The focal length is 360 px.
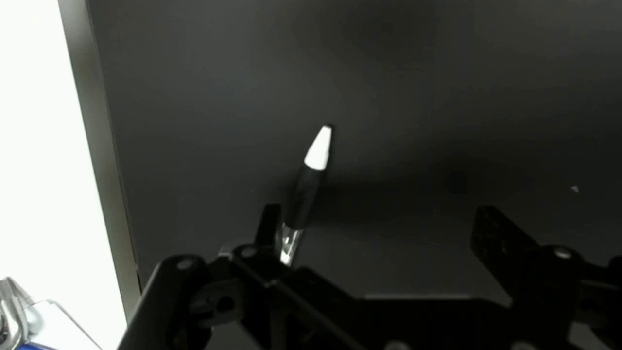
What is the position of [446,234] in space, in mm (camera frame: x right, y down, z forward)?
(66, 28, 177)

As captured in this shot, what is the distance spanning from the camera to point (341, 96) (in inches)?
6.18

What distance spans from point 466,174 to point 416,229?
3.6cm

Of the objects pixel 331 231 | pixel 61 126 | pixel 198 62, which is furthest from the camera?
pixel 61 126

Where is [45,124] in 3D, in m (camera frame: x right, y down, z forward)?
(-0.160, -0.032, 0.214)

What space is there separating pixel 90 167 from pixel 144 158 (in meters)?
0.064

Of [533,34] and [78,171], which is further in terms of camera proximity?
[78,171]

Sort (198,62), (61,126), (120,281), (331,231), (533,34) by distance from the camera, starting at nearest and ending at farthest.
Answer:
(533,34) → (198,62) → (331,231) → (61,126) → (120,281)

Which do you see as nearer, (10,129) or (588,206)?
(588,206)

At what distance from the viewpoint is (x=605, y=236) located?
0.544 ft

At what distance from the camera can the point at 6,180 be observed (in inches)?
9.25

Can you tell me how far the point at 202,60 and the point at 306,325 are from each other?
12.5 cm

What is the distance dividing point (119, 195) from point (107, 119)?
0.053m

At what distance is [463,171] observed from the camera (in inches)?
6.41

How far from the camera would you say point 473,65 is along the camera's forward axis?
0.473ft

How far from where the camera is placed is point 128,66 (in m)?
0.166

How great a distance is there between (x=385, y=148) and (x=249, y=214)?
3.10 inches

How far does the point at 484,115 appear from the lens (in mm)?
152

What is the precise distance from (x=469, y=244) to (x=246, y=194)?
115 millimetres

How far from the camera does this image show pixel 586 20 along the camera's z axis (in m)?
0.133

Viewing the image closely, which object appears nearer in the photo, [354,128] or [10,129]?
[354,128]

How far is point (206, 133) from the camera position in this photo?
0.570 feet

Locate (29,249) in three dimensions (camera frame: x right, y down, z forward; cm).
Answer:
(-20.5, 5.2, 25.8)
